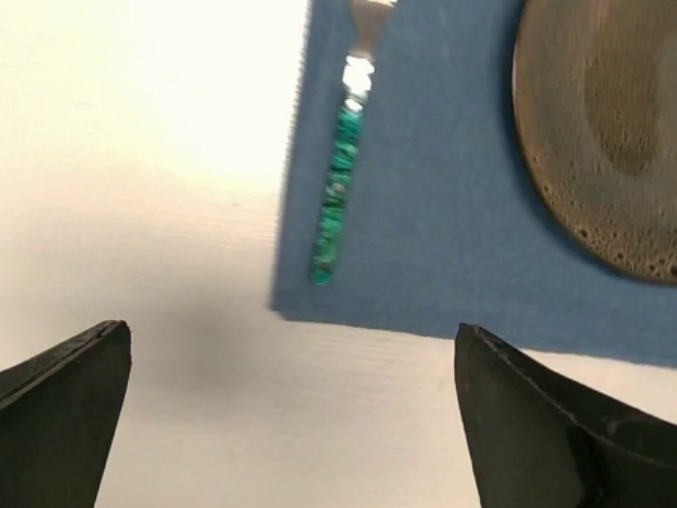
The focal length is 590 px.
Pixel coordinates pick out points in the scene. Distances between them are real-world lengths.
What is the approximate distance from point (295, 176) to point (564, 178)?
0.16m

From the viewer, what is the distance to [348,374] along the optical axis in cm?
37.3

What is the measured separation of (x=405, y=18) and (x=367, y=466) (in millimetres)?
278

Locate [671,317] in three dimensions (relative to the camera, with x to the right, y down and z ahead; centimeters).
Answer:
(21.2, 4.1, 38.3)

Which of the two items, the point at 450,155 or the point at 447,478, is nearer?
the point at 450,155

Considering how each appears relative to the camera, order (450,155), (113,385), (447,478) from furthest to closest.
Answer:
(447,478) → (450,155) → (113,385)

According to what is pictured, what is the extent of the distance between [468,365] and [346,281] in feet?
0.73

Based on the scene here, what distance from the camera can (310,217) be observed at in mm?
350

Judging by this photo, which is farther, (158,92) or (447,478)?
(447,478)

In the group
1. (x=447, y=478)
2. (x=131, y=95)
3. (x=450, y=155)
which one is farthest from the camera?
(x=447, y=478)

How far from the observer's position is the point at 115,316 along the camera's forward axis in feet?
1.15

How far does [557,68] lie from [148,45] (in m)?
0.23

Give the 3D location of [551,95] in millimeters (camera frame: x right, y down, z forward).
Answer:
(120, -90, 342)

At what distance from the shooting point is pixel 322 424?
1.238 feet

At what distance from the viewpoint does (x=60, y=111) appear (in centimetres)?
32.8

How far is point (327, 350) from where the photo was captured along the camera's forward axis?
36.9 centimetres

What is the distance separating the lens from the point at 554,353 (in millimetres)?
387

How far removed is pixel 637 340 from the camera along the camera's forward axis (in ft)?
1.26

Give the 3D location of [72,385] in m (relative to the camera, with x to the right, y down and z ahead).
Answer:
(-0.052, 0.026, 0.113)

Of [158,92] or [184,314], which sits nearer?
[158,92]

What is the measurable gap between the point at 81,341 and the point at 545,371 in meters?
0.09

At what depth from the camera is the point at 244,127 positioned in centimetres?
34.0

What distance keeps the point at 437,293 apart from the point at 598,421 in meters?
0.28
